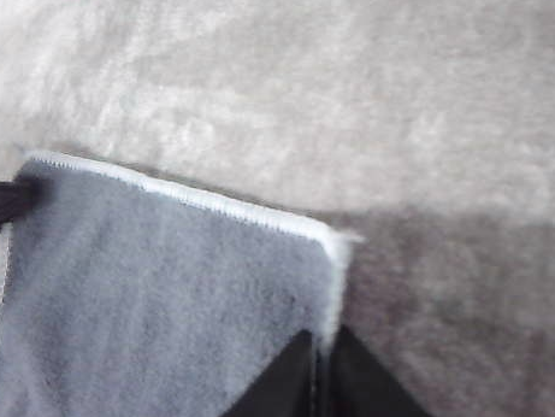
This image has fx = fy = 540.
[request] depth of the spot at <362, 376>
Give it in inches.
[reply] Approx. 3.9 in.
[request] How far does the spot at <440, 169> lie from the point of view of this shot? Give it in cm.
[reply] Approx. 12.8 cm.
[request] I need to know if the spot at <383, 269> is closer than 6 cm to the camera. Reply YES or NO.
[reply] NO.
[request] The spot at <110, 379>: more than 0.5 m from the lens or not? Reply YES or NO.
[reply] NO.
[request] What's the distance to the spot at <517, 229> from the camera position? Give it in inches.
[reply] Approx. 4.4 in.
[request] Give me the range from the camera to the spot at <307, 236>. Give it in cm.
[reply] Approx. 15.2 cm.
